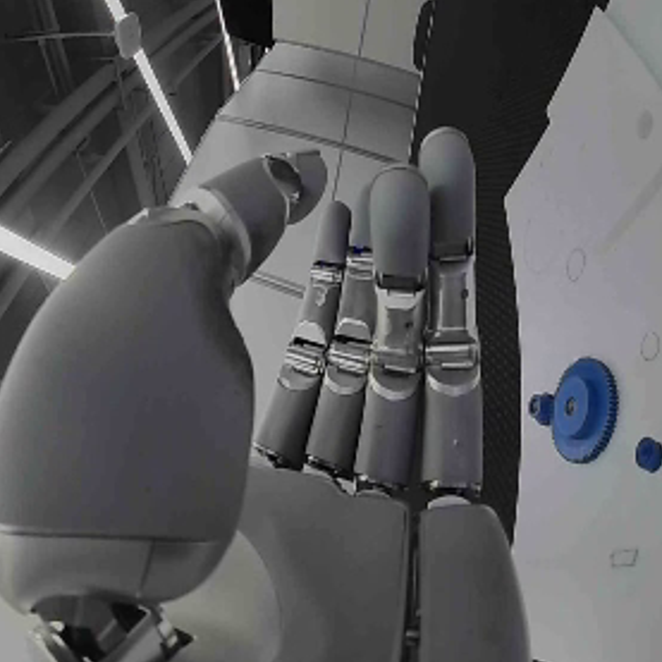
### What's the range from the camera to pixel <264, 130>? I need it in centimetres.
182.4

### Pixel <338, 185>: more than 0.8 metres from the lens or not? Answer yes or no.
Yes

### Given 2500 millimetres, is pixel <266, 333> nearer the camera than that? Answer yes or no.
Yes

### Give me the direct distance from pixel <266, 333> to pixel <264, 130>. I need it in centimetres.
119.0

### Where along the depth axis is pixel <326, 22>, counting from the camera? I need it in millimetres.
1840

